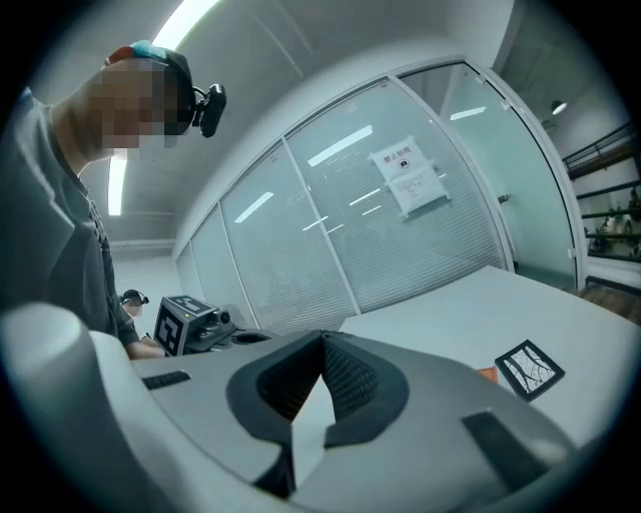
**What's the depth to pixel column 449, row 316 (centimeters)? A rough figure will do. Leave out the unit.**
49

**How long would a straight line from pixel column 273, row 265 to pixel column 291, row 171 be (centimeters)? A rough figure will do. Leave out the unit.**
82

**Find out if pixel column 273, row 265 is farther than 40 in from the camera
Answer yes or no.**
Yes.

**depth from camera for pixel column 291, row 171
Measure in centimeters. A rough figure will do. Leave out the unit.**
117

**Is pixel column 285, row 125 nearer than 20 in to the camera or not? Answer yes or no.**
No.

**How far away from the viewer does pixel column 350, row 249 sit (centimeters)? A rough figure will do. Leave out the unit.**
103

